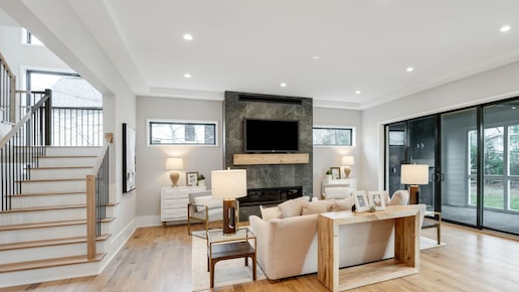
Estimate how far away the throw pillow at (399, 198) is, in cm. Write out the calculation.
Edges: (389, 199), (408, 199)
Actual span ≈ 26.4 cm
Apparent span = 408 − 389 = 19 px
Focal length ≈ 280 px
Depth = focal length × actual span ÷ apparent span = 280 × 26.4 ÷ 19 = 389.1 cm
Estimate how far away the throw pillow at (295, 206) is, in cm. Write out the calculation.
Edges: (277, 206), (309, 200)
Actual span ≈ 38.3 cm
Apparent span = √((309 − 277)² + (206 − 200)²) = 33 px
Depth = focal length × actual span ÷ apparent span = 280 × 38.3 ÷ 33 = 325.0 cm
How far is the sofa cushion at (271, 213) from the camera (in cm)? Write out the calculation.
Edges: (260, 213), (280, 213)
Actual span ≈ 24.1 cm
Apparent span = 280 − 260 = 20 px
Depth = focal length × actual span ÷ apparent span = 280 × 24.1 ÷ 20 = 337.4 cm
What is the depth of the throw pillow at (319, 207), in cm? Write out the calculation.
Edges: (302, 209), (332, 205)
Actual span ≈ 35.9 cm
Apparent span = √((332 − 302)² + (209 − 205)²) = 30 px
Depth = focal length × actual span ÷ apparent span = 280 × 35.9 ÷ 30 = 335.1 cm
